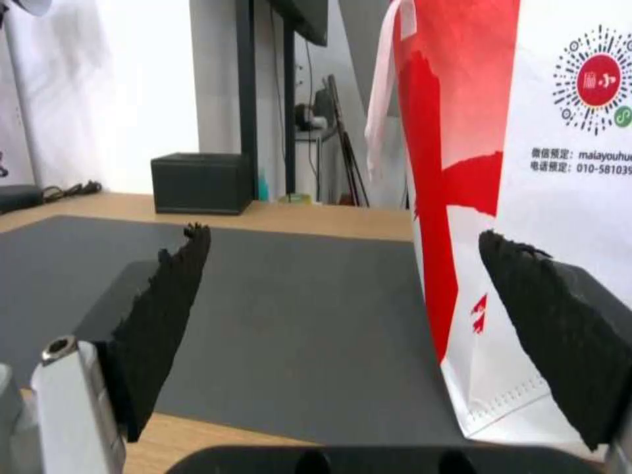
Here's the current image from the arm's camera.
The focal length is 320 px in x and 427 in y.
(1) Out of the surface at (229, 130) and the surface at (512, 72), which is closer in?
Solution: The surface at (512, 72)
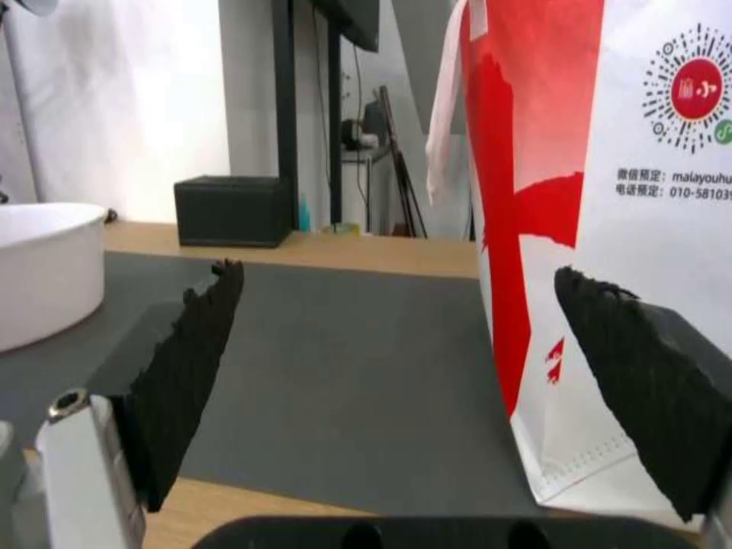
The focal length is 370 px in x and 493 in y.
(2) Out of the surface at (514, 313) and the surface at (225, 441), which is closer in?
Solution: The surface at (514, 313)
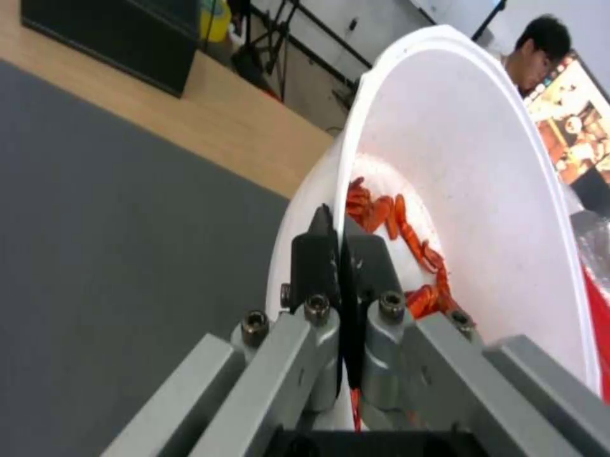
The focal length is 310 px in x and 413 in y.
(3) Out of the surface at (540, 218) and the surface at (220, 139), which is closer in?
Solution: The surface at (540, 218)
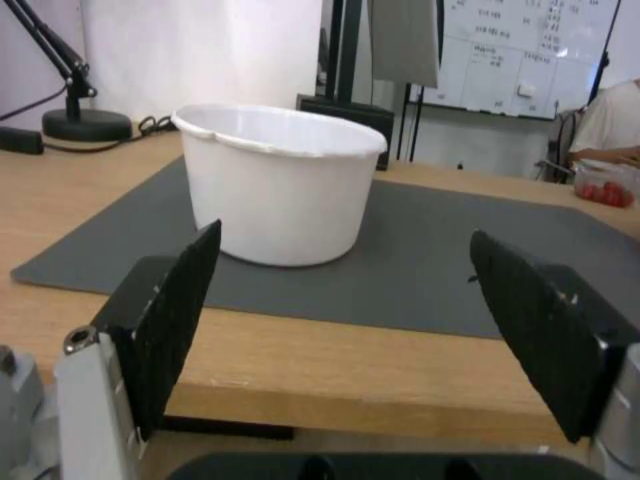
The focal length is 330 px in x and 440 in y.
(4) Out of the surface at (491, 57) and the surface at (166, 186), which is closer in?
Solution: The surface at (166, 186)
